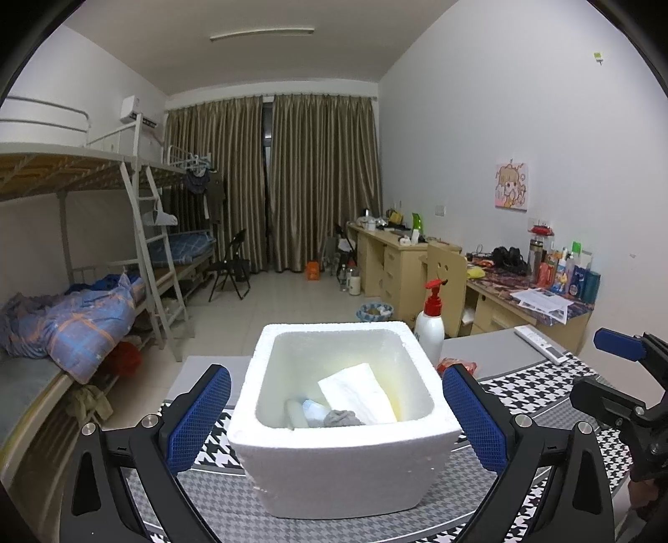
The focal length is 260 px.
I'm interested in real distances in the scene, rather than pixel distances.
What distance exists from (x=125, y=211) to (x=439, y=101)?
11.948 feet

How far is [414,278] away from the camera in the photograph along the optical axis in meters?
1.861

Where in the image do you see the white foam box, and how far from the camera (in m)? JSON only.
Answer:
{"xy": [346, 442], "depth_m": 0.147}

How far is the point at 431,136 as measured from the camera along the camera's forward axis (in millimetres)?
2069

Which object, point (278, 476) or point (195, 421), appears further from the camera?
point (278, 476)

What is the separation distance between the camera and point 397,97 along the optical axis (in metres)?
2.587

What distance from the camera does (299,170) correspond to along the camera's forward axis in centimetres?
337.2

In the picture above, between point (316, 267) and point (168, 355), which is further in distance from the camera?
point (316, 267)

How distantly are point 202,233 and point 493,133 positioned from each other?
3.569 meters

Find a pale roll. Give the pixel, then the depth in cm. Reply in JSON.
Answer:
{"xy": [294, 415], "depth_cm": 30.7}

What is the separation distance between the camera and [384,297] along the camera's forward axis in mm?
2286

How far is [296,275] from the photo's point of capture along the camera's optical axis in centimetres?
366.9

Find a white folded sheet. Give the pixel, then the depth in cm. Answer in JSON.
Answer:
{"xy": [358, 390], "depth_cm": 26.6}

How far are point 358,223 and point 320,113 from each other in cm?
181.4

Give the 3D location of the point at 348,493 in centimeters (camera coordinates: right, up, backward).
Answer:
(1.1, -17.5, -17.2)

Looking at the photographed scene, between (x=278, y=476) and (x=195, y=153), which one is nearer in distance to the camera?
(x=278, y=476)

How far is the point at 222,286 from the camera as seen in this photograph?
122.70 inches

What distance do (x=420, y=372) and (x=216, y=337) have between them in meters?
2.084

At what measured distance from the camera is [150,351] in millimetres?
1649

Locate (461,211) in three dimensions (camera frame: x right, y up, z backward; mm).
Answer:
(1021, 643, -1846)
